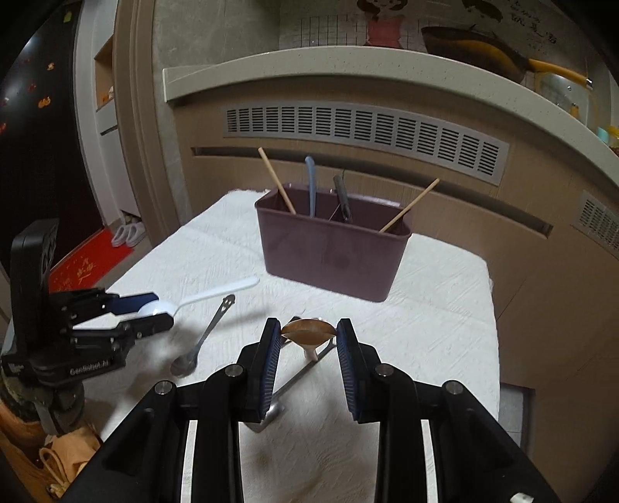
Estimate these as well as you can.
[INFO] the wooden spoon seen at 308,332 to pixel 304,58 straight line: 0.42 metres
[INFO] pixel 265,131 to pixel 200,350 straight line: 0.43 metres
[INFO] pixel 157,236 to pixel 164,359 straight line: 0.58 metres
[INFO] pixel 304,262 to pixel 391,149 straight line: 0.25 metres
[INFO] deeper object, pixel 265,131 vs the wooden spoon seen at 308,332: Pixel 265,131
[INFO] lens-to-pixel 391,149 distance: 0.36 metres
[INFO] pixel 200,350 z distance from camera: 0.24 metres
